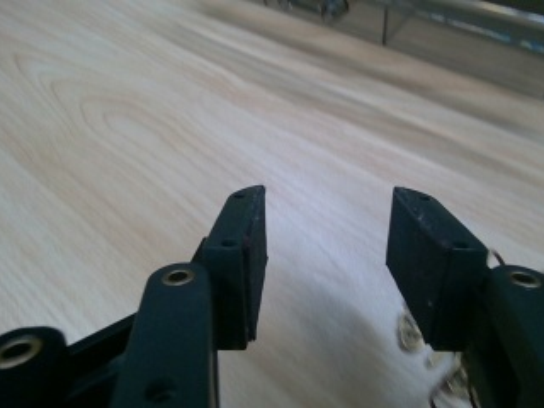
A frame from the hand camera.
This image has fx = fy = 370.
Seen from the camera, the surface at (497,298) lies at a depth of 6.3cm.
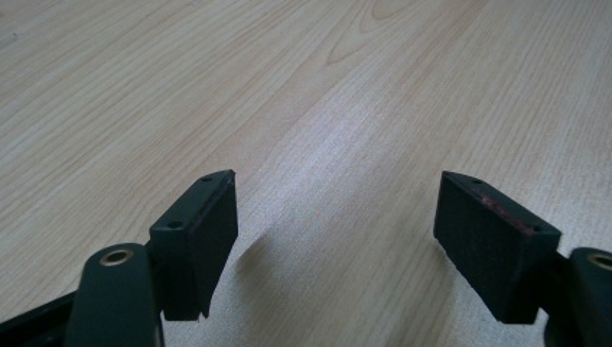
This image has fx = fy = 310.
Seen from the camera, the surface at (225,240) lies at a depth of 8.8cm.
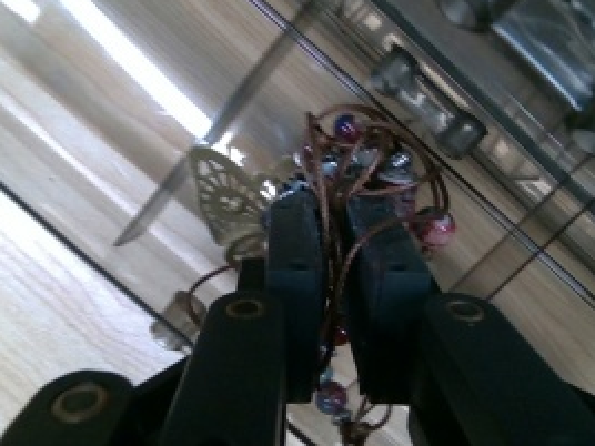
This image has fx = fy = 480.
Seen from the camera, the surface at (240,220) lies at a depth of 14.8cm.
